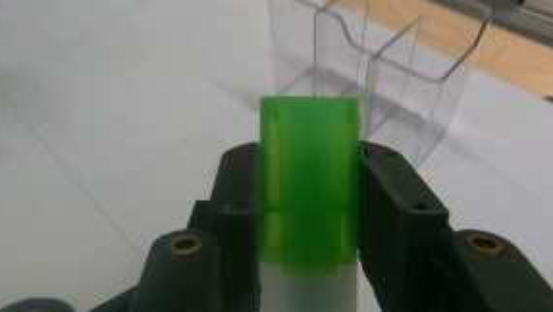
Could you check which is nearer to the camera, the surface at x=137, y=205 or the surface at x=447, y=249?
the surface at x=447, y=249
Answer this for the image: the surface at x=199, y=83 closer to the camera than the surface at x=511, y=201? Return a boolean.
false
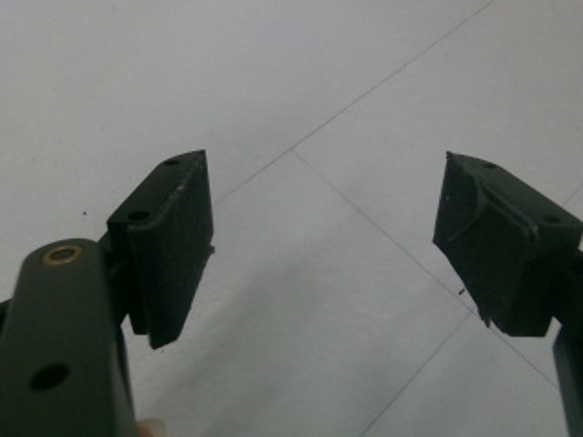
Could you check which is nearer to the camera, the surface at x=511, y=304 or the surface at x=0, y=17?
the surface at x=511, y=304
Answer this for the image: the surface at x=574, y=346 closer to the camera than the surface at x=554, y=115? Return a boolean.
true
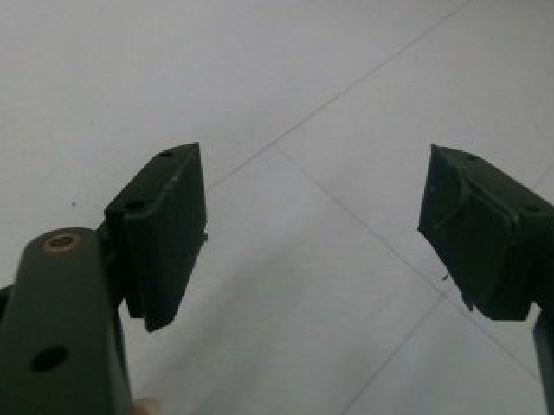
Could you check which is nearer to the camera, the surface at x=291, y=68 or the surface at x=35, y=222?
the surface at x=35, y=222
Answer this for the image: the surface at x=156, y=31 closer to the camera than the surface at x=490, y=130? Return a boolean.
false
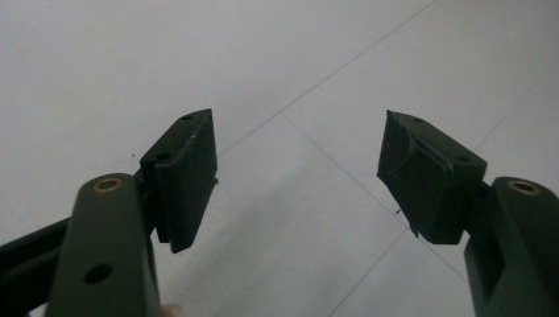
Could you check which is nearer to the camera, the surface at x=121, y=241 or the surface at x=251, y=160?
the surface at x=121, y=241
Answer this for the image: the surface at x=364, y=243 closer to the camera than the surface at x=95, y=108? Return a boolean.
true
